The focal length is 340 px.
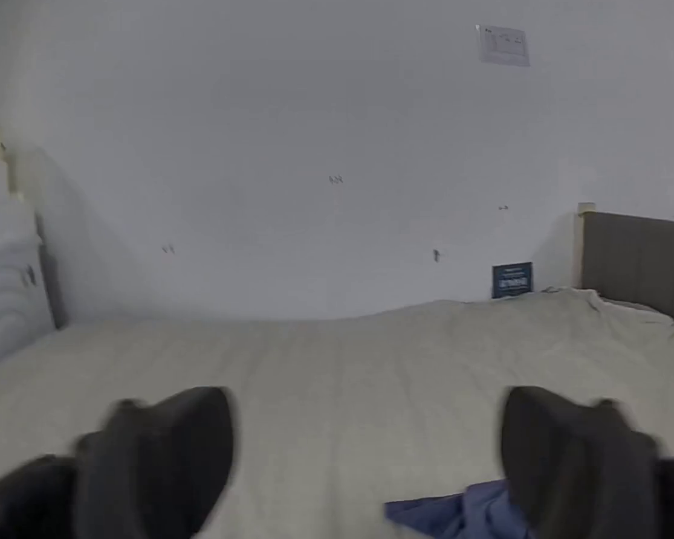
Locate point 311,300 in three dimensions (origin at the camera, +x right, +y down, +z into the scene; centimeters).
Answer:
(-9.3, 10.9, 121.7)

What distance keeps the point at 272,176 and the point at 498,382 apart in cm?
92.2

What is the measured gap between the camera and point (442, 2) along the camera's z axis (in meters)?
0.967

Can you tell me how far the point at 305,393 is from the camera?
70.3cm

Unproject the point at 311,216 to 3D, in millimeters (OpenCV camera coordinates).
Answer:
(-88, -179, 1156)

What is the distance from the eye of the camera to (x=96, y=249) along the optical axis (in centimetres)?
119.3

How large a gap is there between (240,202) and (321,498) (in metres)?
0.965

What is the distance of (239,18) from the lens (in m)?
0.994

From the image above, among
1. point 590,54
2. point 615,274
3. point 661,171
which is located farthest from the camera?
point 661,171

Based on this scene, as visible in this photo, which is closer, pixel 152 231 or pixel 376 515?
pixel 376 515

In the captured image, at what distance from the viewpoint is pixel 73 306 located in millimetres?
1249

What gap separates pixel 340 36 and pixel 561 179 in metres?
1.000

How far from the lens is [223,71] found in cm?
104.4

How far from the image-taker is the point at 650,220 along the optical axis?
705 mm

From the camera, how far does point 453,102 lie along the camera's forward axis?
41.78 inches

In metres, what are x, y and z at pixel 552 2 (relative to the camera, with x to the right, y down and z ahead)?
(0.889, -1.109, 0.934)

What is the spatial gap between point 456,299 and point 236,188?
884 millimetres

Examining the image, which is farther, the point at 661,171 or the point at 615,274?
the point at 661,171

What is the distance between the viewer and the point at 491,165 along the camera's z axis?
110.8 centimetres

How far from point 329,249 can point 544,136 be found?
93.0 cm

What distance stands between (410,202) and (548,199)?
1.841ft

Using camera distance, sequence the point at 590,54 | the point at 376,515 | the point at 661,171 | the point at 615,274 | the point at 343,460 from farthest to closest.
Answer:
1. the point at 661,171
2. the point at 590,54
3. the point at 615,274
4. the point at 343,460
5. the point at 376,515

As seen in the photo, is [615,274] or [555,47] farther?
[555,47]
